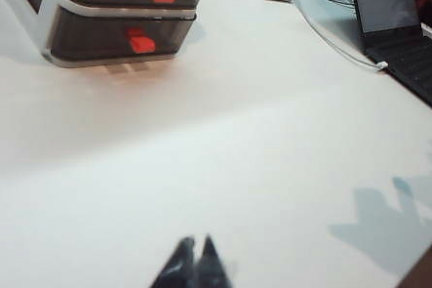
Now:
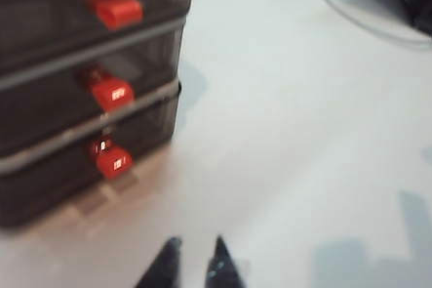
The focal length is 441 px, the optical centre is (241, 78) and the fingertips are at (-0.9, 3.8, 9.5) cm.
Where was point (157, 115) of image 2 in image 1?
[171, 32]
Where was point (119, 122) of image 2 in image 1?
[154, 19]
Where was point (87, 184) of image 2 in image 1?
[116, 56]
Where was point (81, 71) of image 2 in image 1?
out of view
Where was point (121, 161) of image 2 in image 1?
[149, 45]
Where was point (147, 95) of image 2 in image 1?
[175, 10]
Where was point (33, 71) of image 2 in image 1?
out of view
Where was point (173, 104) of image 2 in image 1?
[186, 27]
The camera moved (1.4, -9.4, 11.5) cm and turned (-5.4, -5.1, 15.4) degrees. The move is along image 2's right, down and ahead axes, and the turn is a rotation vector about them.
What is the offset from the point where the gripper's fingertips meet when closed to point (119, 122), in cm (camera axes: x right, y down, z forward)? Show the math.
In image 1: (154, 19)
Lens distortion: small
Without the rotation = (154, 19) rotated by (5.4, 5.1, -15.4) degrees = (175, -2)
Parallax in y = -2 - 122 = -124 px
Pixels from centre = -2 - 78 = -80 px
Depth = (focal length × move down - pixels from centre × move ahead) / parallax = (441 × (-9.4) - (-80) × 11.5) / (-124) = (-4145.4 - (-920)) / (-124) = -3225.4 / (-124) = 26.0 cm
Right of the camera = (x - centre x) × depth / focal length = (119 - 241) × 26.0 / 441 = -7.2 cm
Down from the camera = (y - centre y) × depth / focal length = (122 - 78) × 26.0 / 441 = 2.6 cm
From the fingertips = (right, down, depth) - fingertips = (-7.2, 2.6, 26.0) - (-0.9, 3.8, 9.5) = (-6.3, -1.2, 16.5) cm
Between the fingers? no
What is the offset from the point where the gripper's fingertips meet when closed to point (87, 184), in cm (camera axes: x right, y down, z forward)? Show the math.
In image 1: (116, 56)
Lens distortion: small
Without the rotation = (116, 56) rotated by (5.4, 5.1, -15.4) degrees = (150, 44)
Parallax in y = 44 - 184 = -140 px
Pixels from centre = 44 - 78 = -34 px
Depth = (focal length × move down - pixels from centre × move ahead) / parallax = (441 × (-9.4) - (-34) × 11.5) / (-140) = (-4145.4 - (-391)) / (-140) = -3754.4 / (-140) = 26.8 cm
Right of the camera = (x - centre x) × depth / focal length = (87 - 241) × 26.8 / 441 = -9.4 cm
Down from the camera = (y - centre y) × depth / focal length = (184 - 78) × 26.8 / 441 = 6.4 cm
From the fingertips = (right, down, depth) - fingertips = (-9.4, 6.4, 26.8) - (-0.9, 3.8, 9.5) = (-8.5, 2.6, 17.3) cm
Between the fingers? no
